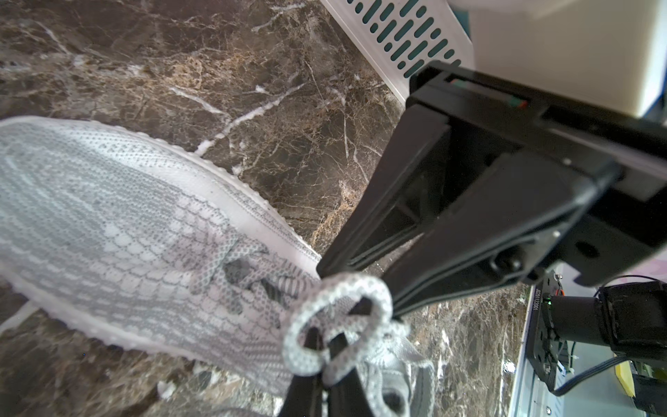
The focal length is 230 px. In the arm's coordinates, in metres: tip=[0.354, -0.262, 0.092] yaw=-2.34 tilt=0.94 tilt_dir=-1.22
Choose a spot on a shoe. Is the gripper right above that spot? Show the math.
Shoe: at (144, 246)
Spot straight below the gripper: (267, 323)
Error right in the image: about -0.072 m
Error up in the image: about 0.037 m
Image right, in the arm's axes = (cos(yaw), sin(yaw)) = (cos(-2.34), sin(-2.34)) = (-0.696, -0.718)
Image up, in the arm's axes = (-sin(yaw), cos(yaw)) = (0.718, -0.696)
Move = error right * image right + error up * image up = -0.072 * (-0.696, -0.718) + 0.037 * (0.718, -0.696) = (0.077, 0.026) m
Target = tip + move = (0.354, -0.262) + (0.077, 0.026) = (0.431, -0.236) m
Distance to move = sqrt(0.077^2 + 0.026^2) = 0.081 m
Lined up (within 0.02 m)? 0.081 >= 0.02, so no
